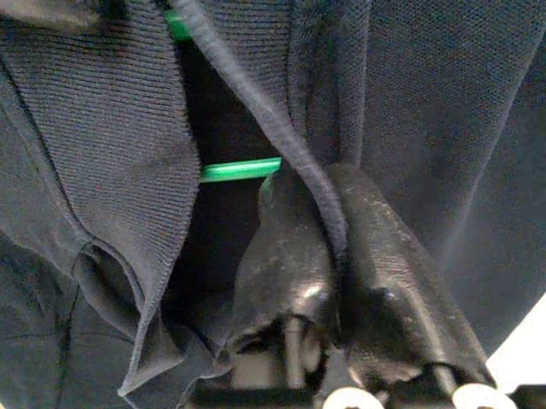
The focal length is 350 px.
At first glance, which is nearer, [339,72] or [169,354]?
[339,72]

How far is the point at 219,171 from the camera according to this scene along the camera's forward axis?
0.09 meters

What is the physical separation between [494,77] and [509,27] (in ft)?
0.04

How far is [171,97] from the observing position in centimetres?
7.2

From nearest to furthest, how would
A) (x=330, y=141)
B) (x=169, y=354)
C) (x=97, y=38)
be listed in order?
1. (x=97, y=38)
2. (x=330, y=141)
3. (x=169, y=354)

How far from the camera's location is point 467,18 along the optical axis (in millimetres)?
78

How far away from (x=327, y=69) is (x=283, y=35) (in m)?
0.01

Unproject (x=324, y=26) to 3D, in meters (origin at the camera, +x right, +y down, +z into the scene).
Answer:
(0.010, -0.038, 0.074)

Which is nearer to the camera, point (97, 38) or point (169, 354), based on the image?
point (97, 38)

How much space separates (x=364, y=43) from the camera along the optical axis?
73 mm

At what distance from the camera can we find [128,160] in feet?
0.28

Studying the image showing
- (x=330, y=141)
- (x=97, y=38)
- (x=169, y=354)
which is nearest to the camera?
(x=97, y=38)

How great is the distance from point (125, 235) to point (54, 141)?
31 mm

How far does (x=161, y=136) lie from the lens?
7.8 centimetres

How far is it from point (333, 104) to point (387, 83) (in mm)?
16

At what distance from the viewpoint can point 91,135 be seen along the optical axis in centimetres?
8.3

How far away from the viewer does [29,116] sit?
8.4 centimetres

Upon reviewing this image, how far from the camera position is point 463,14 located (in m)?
0.08

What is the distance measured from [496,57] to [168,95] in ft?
0.25

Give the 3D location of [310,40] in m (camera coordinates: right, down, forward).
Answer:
(0.008, -0.035, 0.074)

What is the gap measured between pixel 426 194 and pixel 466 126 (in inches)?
1.01

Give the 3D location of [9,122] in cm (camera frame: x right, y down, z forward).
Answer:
(-6.8, -2.0, 8.7)
